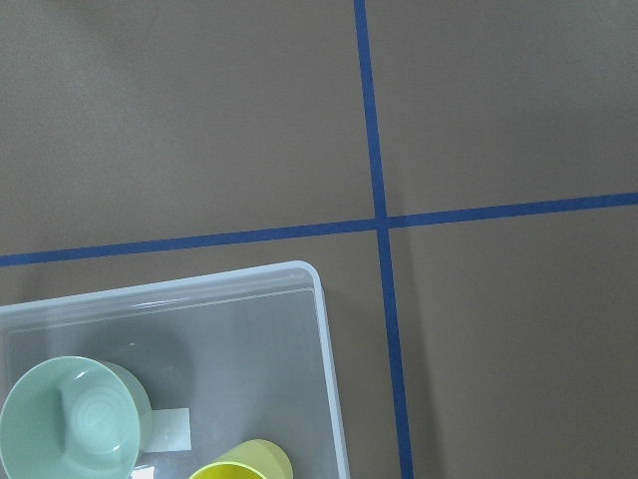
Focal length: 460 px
- the cup @ (245,461) depth estimate: 32.2 cm
